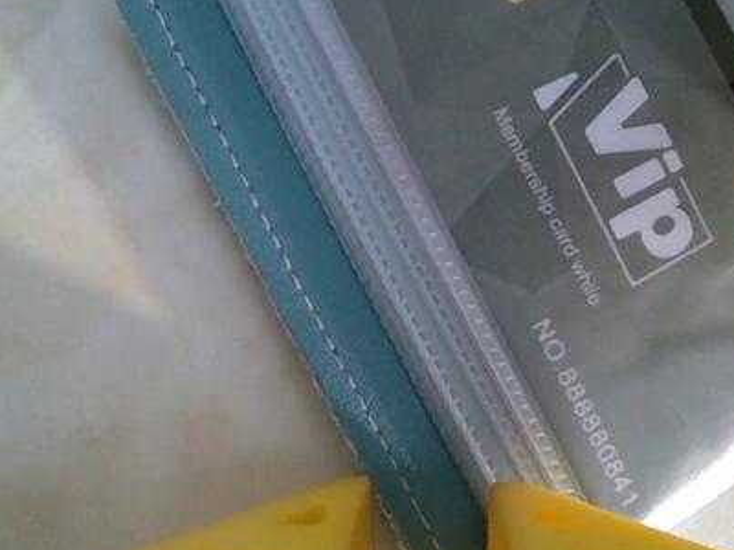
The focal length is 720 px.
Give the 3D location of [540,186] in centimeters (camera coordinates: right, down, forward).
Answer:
(2.3, -1.2, 9.6)

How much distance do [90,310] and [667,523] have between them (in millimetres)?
81

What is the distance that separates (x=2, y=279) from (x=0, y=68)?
1.08 inches

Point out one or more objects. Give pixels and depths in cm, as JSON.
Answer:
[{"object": "grey card", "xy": [586, 175], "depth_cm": 9.7}]

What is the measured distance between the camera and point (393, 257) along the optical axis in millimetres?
93

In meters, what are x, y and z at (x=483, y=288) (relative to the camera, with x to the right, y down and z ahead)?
(0.015, 0.002, 0.093)

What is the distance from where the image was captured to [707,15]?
4.14 inches

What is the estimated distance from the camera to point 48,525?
0.089m

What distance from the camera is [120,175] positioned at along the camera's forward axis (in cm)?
9.7

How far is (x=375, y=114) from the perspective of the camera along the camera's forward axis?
9.3 centimetres

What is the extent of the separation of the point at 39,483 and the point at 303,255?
0.135 feet

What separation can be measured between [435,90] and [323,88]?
1.5cm

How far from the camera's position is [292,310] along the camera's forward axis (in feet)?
0.309

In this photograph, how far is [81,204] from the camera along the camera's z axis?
0.095 m

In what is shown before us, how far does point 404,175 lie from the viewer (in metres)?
0.093
